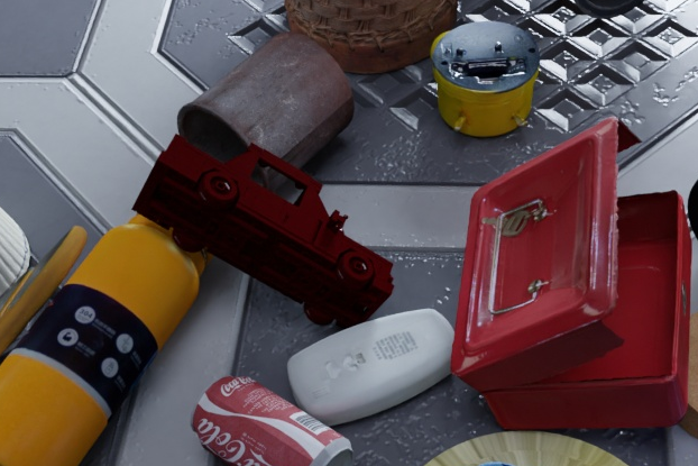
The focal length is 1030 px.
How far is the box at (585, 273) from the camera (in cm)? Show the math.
Opposite edges: (606, 118), (606, 428)
Real size ≈ 19.7 cm
Size in the image = 428 - 118 = 310 px
Depth = focal length · real size / size in the image = 1030 · 19.7 / 310 = 65.5 cm
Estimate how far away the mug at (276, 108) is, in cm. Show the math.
Opposite edges: (214, 158), (337, 63)
Real size ≈ 11.9 cm
Size in the image = √((337 - 214)² + (158 - 63)²) = 155 px
Depth = focal length · real size / size in the image = 1030 · 11.9 / 155 = 79.1 cm
